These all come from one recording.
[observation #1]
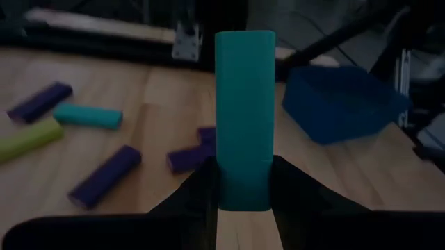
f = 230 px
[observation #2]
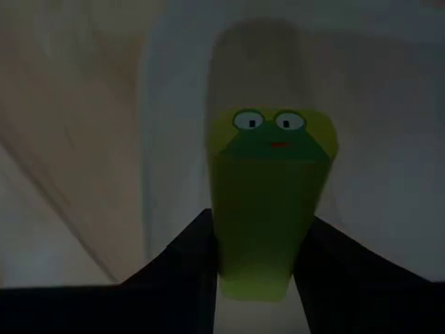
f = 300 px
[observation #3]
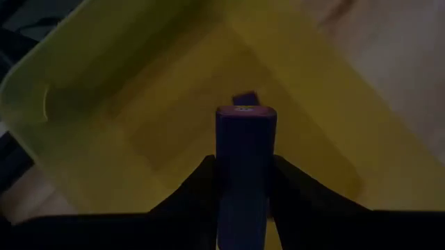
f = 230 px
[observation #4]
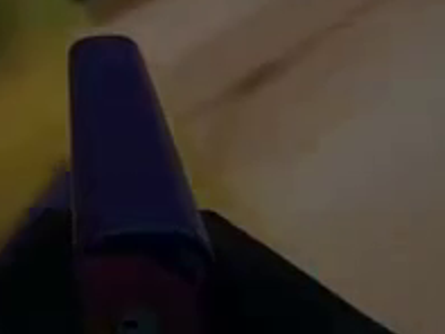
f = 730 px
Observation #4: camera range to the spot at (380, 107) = 255mm
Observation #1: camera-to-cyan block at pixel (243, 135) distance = 93mm
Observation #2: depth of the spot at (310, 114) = 64mm
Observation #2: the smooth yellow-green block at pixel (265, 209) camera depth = 71mm
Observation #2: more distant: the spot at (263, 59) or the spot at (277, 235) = the spot at (263, 59)
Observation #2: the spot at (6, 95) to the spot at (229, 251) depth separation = 40mm
